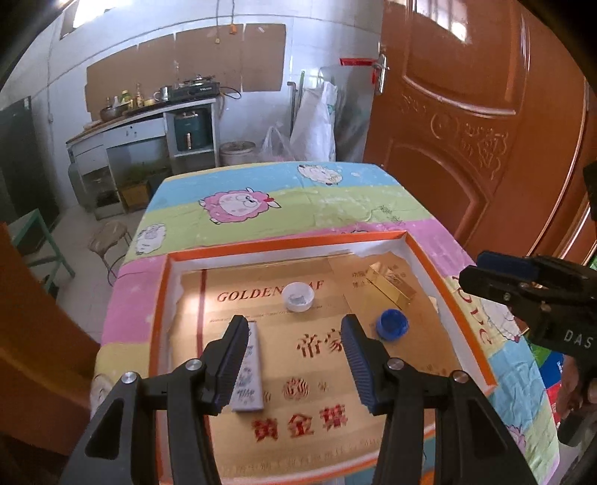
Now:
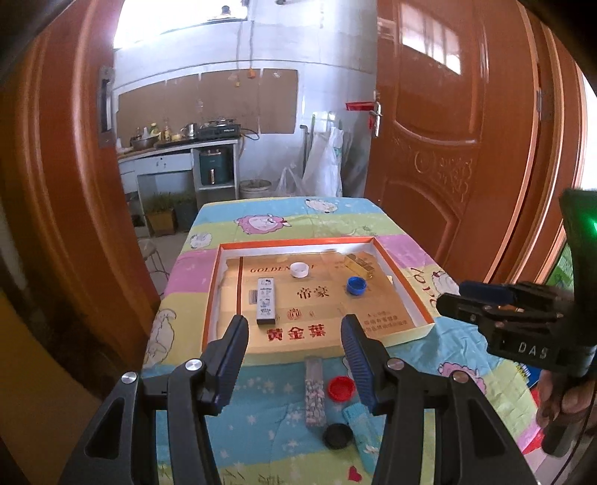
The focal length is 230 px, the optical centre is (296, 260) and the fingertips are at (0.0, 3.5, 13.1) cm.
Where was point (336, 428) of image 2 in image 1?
out of view
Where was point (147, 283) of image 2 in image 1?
[72, 328]
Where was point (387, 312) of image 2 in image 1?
[433, 366]
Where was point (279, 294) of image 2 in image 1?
[267, 350]
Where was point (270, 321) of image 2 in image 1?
[254, 410]
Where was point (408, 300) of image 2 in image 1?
[461, 343]
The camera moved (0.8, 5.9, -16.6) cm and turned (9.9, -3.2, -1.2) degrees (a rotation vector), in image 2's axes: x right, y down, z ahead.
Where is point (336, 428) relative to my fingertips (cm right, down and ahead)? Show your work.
Same point in image 1: out of view, so can't triangulate
Depth by eye: about 17.9 cm
Right of the camera: about 3.9 cm
Down from the camera: about 16.4 cm
Offset = (right, down, depth) - fingertips = (3.9, 16.4, 17.9) - (0.0, 3.5, 13.1) = (3.9, 12.9, 4.8) cm
Would the fingertips close on that exact spot? no
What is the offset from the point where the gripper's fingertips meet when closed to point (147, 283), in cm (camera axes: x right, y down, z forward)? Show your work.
Same point in image 1: (72, 328)
Lens distortion: too large to triangulate
Depth by eye: about 28.2 cm
Right of the camera: about -21.8 cm
Down from the camera: about 3.3 cm
Offset = (right, down, depth) - fingertips = (-21.8, 3.3, 28.2) - (0.0, 3.5, 13.1) = (-21.8, -0.2, 15.1) cm
Would the fingertips close on that exact spot? no
